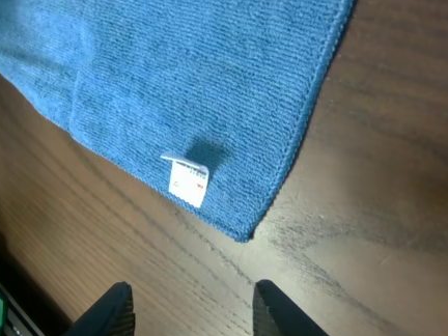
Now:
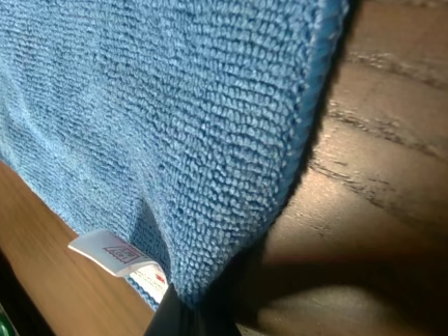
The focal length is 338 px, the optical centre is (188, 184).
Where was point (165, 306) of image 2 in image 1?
on the gripper
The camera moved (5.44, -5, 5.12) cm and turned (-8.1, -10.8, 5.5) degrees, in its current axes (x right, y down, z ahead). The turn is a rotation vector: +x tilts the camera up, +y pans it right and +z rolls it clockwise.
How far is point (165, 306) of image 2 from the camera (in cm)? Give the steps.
Same point in image 1: it moves with the camera, so can't triangulate
Depth ≈ 7.6 cm
